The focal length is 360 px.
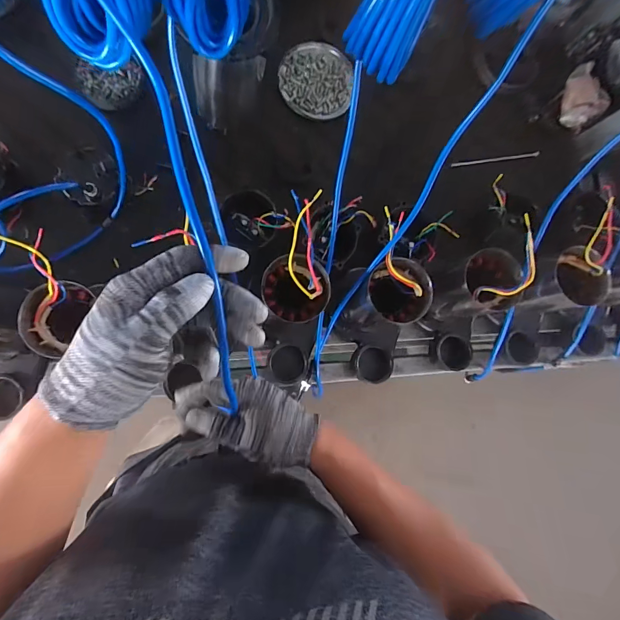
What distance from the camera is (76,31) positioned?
27.9cm

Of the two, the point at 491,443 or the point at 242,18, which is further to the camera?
the point at 491,443

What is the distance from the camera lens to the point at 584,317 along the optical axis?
0.674 meters

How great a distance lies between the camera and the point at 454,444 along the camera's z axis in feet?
5.791

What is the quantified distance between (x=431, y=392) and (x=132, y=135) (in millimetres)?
1671

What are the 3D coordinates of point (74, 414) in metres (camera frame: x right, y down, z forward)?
(-0.151, 0.067, 0.223)

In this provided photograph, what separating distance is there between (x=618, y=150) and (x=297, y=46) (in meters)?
0.634

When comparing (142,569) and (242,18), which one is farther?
(242,18)

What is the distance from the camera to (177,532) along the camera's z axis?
0.872 feet

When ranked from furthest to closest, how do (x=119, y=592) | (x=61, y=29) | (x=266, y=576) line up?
(x=61, y=29) > (x=266, y=576) > (x=119, y=592)

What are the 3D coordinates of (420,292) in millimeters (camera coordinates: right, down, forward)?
(150, -23, 507)

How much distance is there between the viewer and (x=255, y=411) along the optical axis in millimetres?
351

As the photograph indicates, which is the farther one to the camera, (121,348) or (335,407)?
(335,407)

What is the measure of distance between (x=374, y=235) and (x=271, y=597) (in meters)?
0.520

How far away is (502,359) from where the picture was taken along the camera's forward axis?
0.681 m

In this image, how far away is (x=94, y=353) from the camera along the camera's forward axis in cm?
21.7

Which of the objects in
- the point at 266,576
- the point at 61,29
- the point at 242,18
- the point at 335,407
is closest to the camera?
the point at 266,576

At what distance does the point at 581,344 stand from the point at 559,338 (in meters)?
0.061

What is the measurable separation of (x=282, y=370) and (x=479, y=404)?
1322 millimetres

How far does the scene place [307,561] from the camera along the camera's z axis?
26.1 cm

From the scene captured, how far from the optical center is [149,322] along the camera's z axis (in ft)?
0.734

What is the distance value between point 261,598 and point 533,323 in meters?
0.668

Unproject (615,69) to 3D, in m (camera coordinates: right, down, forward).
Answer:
(0.575, -0.454, 0.733)
